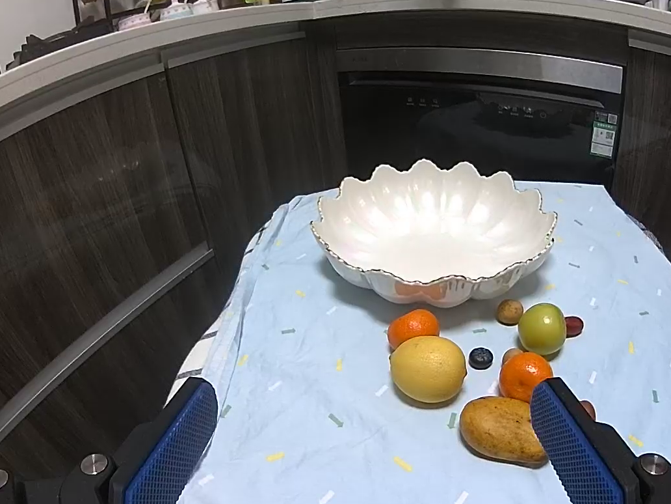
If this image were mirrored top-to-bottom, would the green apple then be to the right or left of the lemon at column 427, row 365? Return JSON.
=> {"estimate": "right"}
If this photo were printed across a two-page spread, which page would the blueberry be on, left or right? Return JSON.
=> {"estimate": "right"}
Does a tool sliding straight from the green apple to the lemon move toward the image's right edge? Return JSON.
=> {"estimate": "no"}
